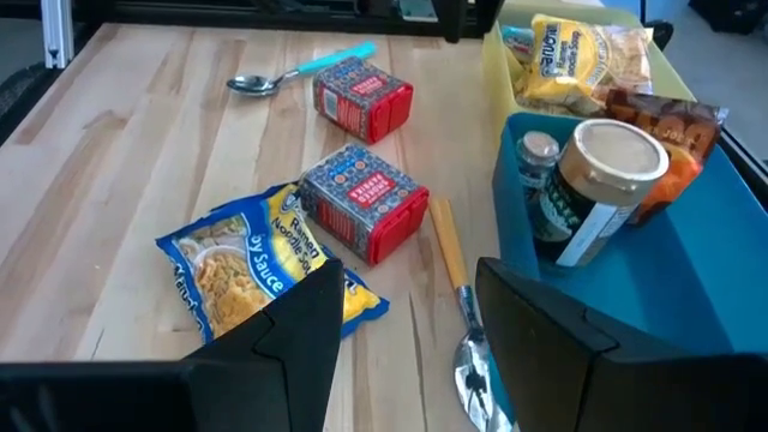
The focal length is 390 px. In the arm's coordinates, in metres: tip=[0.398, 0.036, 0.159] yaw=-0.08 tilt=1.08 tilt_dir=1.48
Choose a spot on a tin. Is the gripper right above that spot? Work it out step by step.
Tin: pixel (615, 161)
Where the gripper would land: (391, 429)
Gap right in the picture ≈ 0.134 m
Gap up in the picture ≈ 0.124 m
Picture right, in the arm's axes = (cos(yaw), sin(yaw)) = (cos(-0.08), sin(-0.08)) = (0.997, -0.080)
Picture up, in the arm's axes = (-sin(yaw), cos(yaw)) = (0.080, 0.997)
Move = gap right × picture right + gap up × picture up = 0.134 × (0.997, -0.080) + 0.124 × (0.080, 0.997) = (0.144, 0.113) m
New position = tip + move = (0.398, 0.036) + (0.144, 0.113) = (0.542, 0.149) m
Length of the move = √(0.144² + 0.113²) = 0.183 m
Lined up (within 0.02 m)? 0.183 ≥ 0.02, so no
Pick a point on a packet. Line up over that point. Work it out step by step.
Packet: pixel (241, 253)
Where the gripper would land: (391, 429)
Gap right in the picture ≈ -0.104 m
Gap up in the picture ≈ 0.100 m
Picture right, in the arm's axes = (cos(yaw), sin(yaw)) = (cos(-0.08), sin(-0.08)) = (0.997, -0.080)
Picture up, in the arm's axes = (-sin(yaw), cos(yaw)) = (0.080, 0.997)
Move = gap right × picture right + gap up × picture up = -0.104 × (0.997, -0.080) + 0.100 × (0.080, 0.997) = (-0.096, 0.108) m
New position = tip + move = (0.398, 0.036) + (-0.096, 0.108) = (0.302, 0.144) m
Length of the move = √((-0.096)² + 0.108²) = 0.144 m
Lined up to begin with (within 0.02 m)? 0.144 ≥ 0.02, so no
